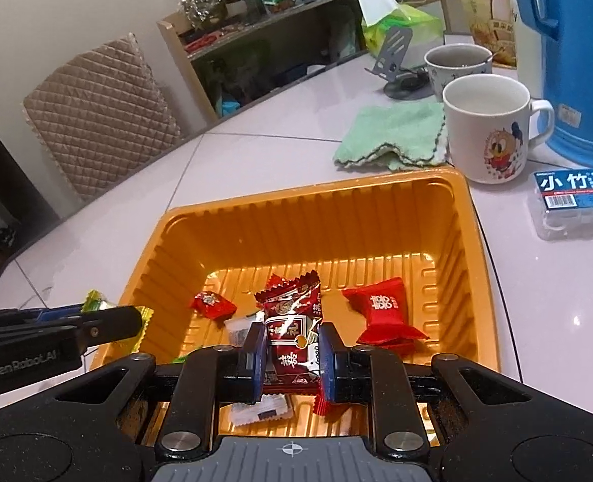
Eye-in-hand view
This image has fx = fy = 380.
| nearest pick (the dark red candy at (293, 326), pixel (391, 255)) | the dark red candy at (293, 326) |
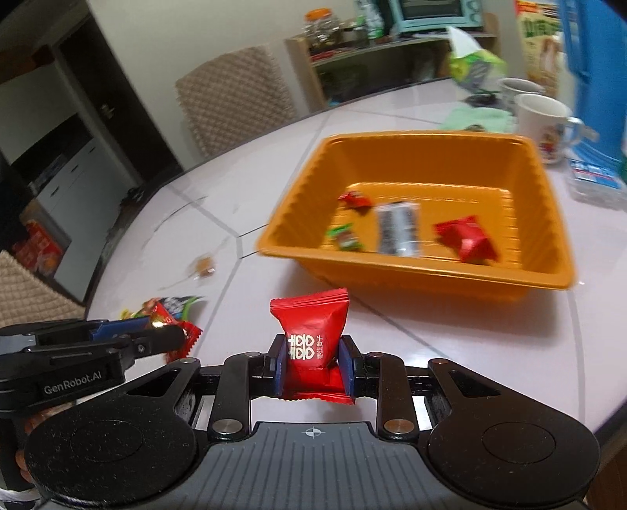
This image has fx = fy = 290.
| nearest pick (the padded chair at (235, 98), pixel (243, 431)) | pixel (243, 431) |
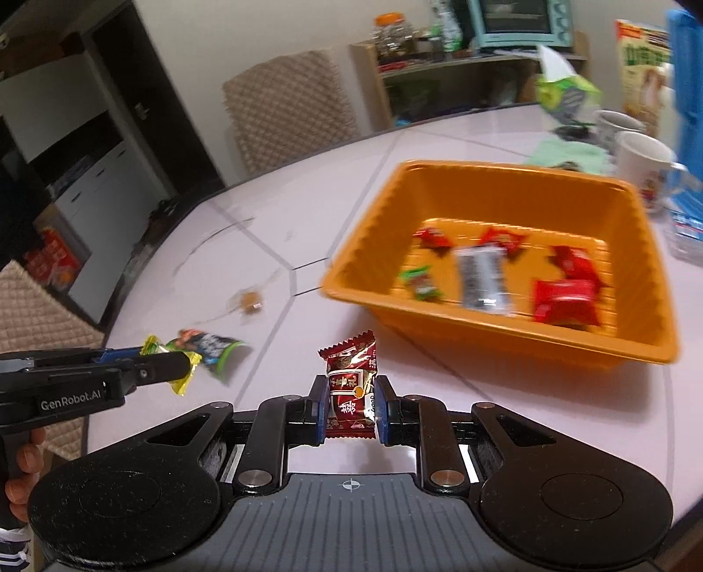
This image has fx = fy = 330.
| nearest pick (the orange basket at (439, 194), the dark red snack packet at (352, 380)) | the dark red snack packet |
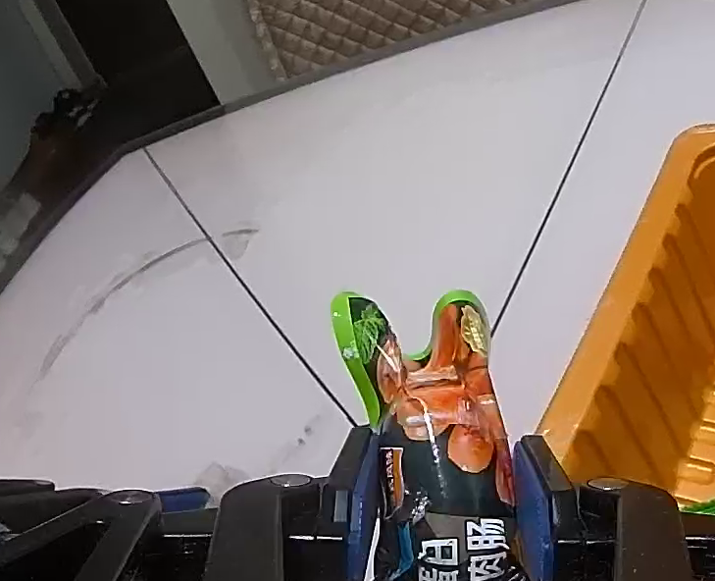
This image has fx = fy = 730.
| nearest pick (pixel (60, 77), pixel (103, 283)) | pixel (103, 283) |
